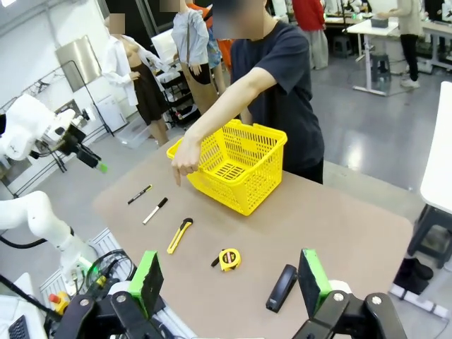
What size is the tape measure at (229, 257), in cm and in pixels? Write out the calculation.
Physical size ≈ 6.9 cm
Edge pixels: (221, 269), (236, 249)
Size in the image = sqrt((236 - 221)^2 + (269 - 249)^2) = 25 px
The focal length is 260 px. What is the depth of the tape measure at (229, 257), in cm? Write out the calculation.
Depth = focal length * physical size / size in the image = 260 * 6.9 / 25 = 71.8 cm
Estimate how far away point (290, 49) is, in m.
0.691
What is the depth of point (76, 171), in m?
3.472
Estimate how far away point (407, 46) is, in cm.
236.9
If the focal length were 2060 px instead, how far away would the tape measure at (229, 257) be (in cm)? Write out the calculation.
Depth = focal length * physical size / size in the image = 2060 * 6.9 / 25 = 568.6 cm
